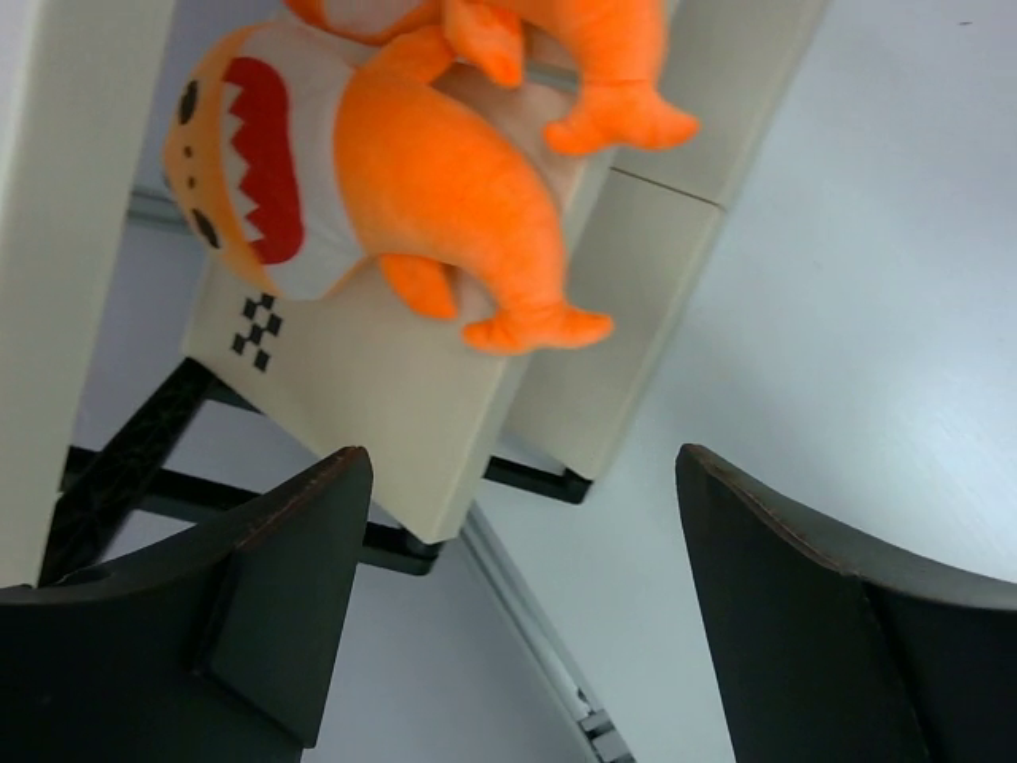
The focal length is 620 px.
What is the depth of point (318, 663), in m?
0.11
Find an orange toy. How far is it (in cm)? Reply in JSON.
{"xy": [312, 167], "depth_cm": 25.1}
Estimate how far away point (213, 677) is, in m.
0.08
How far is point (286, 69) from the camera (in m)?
0.25
